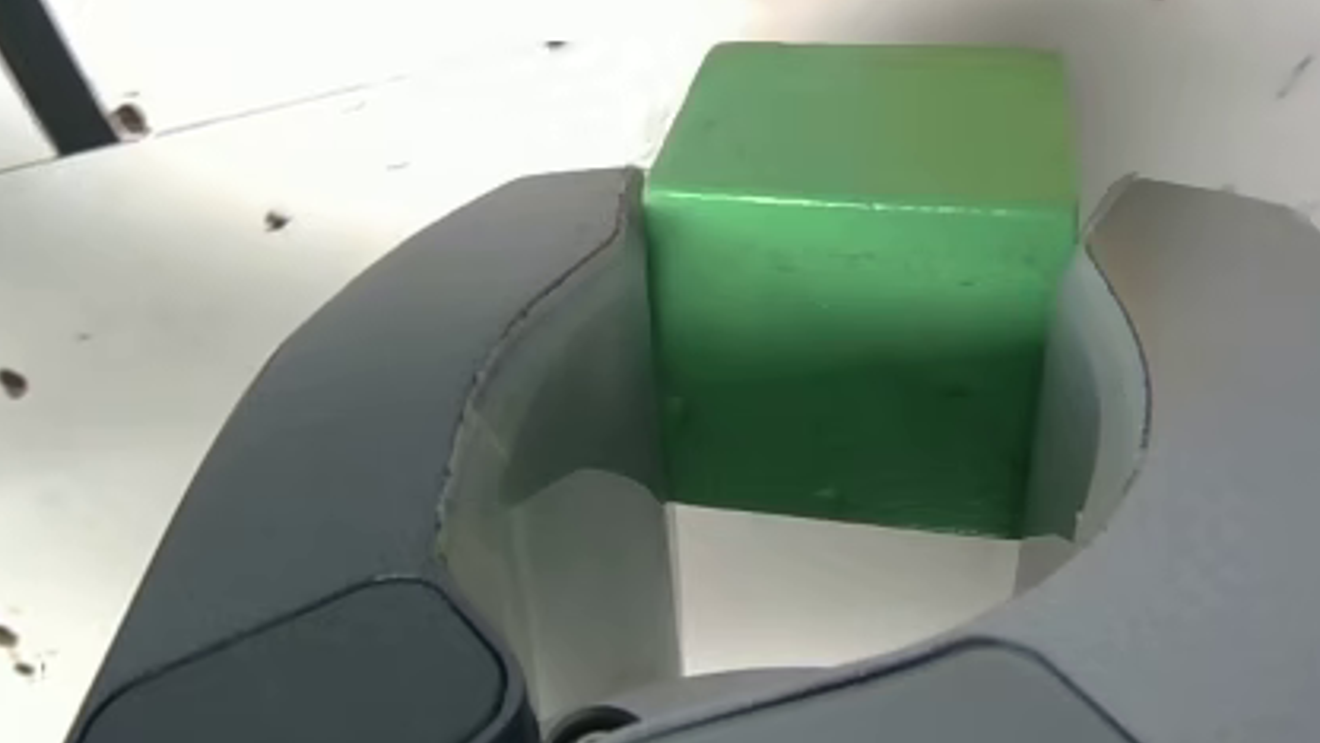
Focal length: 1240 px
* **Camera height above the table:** 10 in
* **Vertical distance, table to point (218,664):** 8 in
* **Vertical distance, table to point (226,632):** 8 in
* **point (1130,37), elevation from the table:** 0 in
